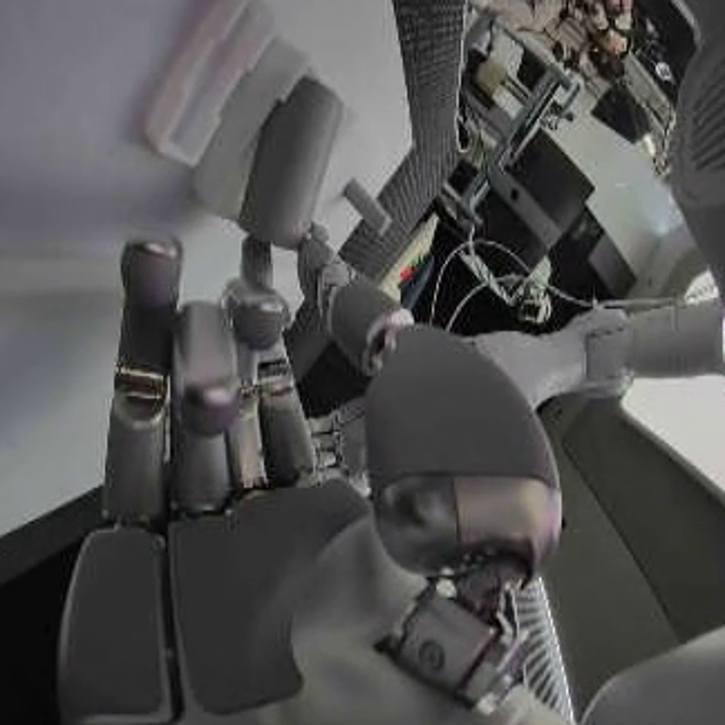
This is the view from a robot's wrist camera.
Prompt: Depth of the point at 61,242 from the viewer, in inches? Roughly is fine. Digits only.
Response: 3

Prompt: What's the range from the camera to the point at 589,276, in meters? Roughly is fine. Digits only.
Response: 2.45

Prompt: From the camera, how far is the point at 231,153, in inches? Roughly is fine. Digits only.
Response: 4

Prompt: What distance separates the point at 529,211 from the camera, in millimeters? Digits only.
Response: 986

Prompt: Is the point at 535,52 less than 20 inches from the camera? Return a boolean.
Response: false

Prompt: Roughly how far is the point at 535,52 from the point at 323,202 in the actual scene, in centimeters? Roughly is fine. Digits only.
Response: 108

